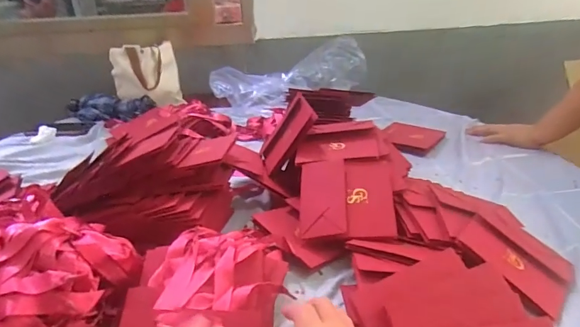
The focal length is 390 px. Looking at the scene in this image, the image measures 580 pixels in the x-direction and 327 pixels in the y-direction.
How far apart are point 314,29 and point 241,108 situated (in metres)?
0.506

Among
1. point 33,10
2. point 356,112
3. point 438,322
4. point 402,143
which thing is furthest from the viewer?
point 33,10

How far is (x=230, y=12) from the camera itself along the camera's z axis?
2078mm

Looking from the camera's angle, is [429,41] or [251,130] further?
[429,41]

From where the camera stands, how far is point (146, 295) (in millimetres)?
423

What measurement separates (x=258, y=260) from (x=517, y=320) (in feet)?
0.914

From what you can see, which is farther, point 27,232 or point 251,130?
point 251,130

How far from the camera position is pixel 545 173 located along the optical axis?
31.90 inches

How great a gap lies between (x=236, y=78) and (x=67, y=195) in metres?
0.738

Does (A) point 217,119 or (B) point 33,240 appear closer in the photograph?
(B) point 33,240

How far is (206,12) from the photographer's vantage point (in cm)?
141.2

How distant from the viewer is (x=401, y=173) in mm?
663

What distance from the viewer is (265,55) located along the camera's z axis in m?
1.429

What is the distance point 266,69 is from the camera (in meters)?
1.443

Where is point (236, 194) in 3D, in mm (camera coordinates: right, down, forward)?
(-100, 59, 745)

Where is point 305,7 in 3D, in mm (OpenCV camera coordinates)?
(58, -589, 1483)

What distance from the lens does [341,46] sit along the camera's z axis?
130.6 centimetres

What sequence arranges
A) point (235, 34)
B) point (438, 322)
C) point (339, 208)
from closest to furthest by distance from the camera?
point (438, 322) < point (339, 208) < point (235, 34)

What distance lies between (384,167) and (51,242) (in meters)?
0.463

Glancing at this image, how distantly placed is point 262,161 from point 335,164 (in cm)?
17.8

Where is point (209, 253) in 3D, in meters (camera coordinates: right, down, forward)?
(-0.095, 0.106, 0.466)

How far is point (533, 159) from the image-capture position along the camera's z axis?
867mm

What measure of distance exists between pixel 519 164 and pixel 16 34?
5.575 feet
